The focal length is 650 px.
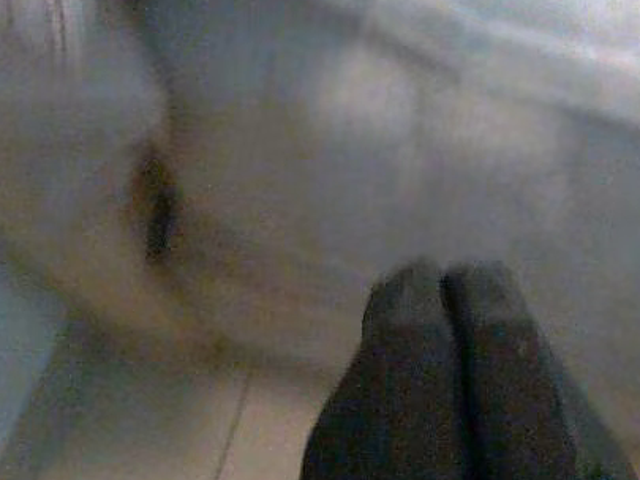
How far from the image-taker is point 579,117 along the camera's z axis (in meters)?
0.278

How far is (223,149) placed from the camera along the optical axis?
0.370 meters

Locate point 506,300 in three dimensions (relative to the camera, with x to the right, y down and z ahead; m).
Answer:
(0.024, 0.008, 0.080)

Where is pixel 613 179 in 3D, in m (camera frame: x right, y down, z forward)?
(0.145, -0.030, 0.304)

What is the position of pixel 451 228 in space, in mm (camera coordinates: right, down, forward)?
(78, -7, 377)

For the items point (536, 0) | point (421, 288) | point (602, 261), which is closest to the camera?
point (421, 288)

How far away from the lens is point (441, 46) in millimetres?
271

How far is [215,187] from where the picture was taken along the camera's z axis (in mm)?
410

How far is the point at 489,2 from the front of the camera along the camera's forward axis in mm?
253

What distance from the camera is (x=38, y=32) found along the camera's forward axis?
180 millimetres

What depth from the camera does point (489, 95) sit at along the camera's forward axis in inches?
11.17

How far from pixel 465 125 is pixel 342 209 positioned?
0.367 feet

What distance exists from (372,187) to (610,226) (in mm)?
133

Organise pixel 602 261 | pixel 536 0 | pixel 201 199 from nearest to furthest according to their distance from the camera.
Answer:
1. pixel 536 0
2. pixel 602 261
3. pixel 201 199

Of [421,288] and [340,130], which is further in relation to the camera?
[340,130]

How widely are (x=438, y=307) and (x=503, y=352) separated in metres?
0.012

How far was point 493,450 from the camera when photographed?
0.061 metres

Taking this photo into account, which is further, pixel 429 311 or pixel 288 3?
pixel 288 3

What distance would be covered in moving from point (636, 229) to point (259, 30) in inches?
8.68

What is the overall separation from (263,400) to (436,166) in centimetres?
51.1

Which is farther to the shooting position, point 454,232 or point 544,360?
point 454,232

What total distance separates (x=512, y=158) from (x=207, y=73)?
15.5 cm

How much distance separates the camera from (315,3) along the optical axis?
26.7 cm
